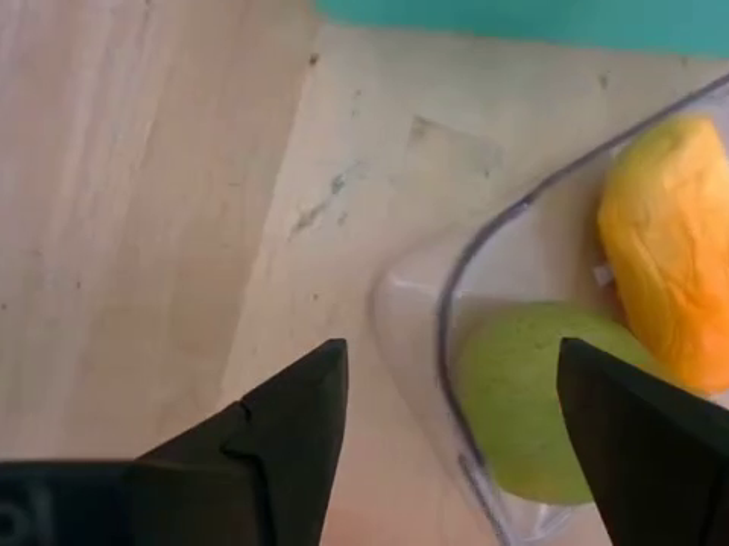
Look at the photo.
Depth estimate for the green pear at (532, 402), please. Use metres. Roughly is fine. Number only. 0.15
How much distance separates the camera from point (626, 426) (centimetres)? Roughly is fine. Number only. 7
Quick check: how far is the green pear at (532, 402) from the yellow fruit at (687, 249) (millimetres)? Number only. 88
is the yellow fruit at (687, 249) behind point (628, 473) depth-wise Yes
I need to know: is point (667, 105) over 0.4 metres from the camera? No
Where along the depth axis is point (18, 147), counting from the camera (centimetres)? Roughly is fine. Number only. 17
